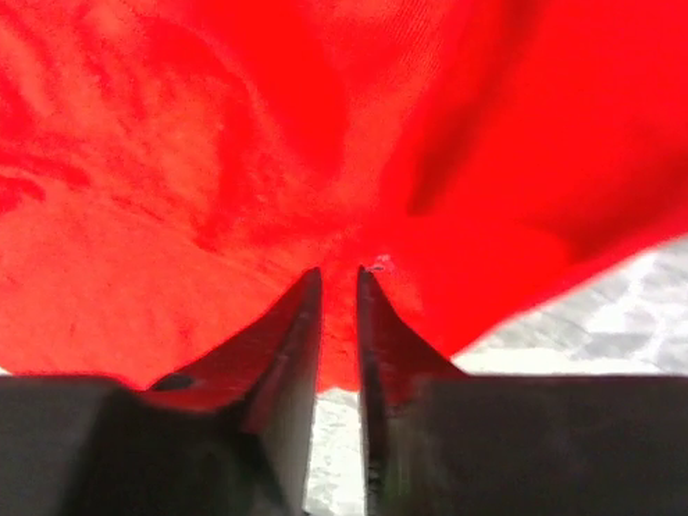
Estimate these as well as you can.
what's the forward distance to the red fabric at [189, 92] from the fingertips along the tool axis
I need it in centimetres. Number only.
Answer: 5.9
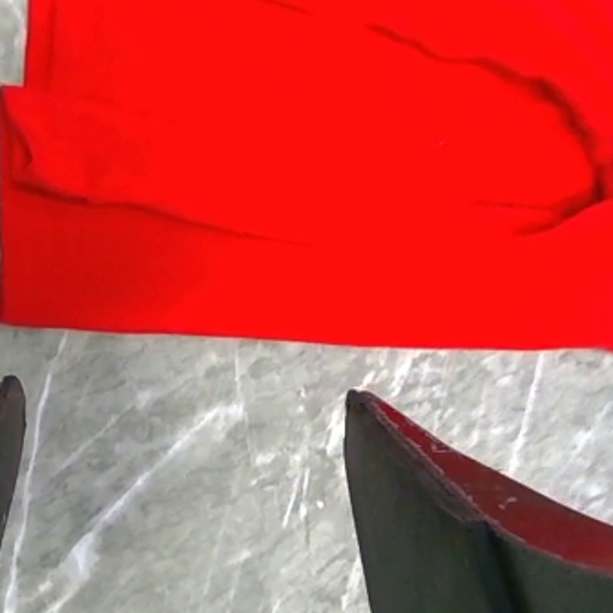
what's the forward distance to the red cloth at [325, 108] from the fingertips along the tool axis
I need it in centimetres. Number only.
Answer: 20.0
